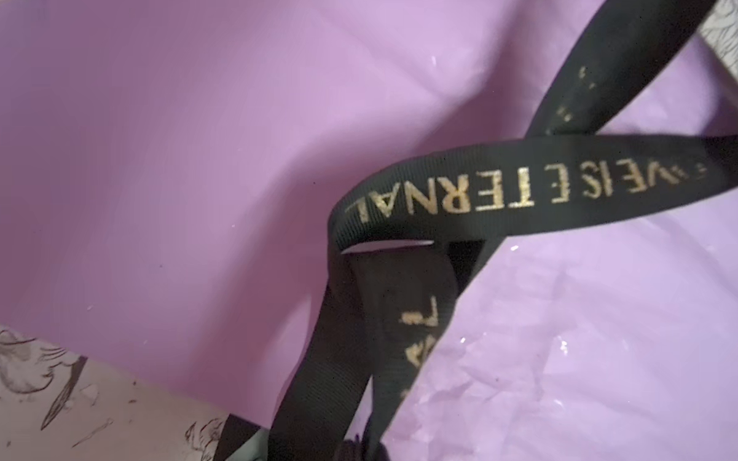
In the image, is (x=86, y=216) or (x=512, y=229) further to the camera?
(x=86, y=216)

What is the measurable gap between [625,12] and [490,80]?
0.039 metres

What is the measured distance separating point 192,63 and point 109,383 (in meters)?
0.125

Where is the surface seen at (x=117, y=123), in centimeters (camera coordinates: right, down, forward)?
(-9.4, -3.7, 15.2)

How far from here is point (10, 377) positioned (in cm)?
16.9

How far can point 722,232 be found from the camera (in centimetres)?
14.2

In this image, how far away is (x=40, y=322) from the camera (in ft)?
0.493

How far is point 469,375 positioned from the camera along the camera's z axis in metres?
0.148

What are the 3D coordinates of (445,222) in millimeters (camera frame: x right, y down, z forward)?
(21, -2, 114)

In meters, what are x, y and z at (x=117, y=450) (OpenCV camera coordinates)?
(-0.103, 0.084, 0.167)

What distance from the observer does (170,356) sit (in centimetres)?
15.4

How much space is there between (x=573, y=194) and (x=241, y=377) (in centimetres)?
12.8

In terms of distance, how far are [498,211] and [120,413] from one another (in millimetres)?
165

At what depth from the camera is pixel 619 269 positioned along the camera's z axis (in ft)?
0.472

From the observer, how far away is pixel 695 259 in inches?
5.62

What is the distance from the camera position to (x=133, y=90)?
0.494 feet

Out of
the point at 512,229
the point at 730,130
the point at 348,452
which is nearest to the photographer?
the point at 348,452

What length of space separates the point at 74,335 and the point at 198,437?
0.060 metres

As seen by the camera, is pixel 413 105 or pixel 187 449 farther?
pixel 187 449

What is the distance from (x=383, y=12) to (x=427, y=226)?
0.069 metres

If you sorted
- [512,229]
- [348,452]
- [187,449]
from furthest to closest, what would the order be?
[187,449] > [512,229] > [348,452]

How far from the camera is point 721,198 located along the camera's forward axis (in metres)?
0.142
